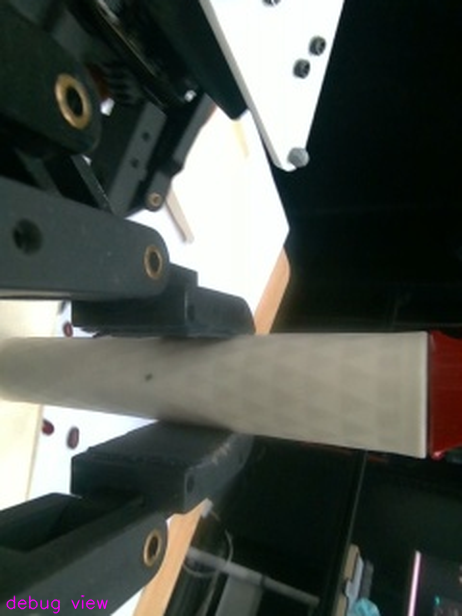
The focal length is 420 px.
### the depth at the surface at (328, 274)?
Approx. 157.3 cm

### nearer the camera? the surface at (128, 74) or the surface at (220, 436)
The surface at (220, 436)

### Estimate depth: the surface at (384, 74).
Approx. 104.4 cm

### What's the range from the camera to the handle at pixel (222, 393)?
Approx. 8.7 cm

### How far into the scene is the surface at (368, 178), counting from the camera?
Approx. 126.5 cm

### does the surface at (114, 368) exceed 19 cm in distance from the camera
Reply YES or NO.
NO

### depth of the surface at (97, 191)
Approx. 7.4 cm

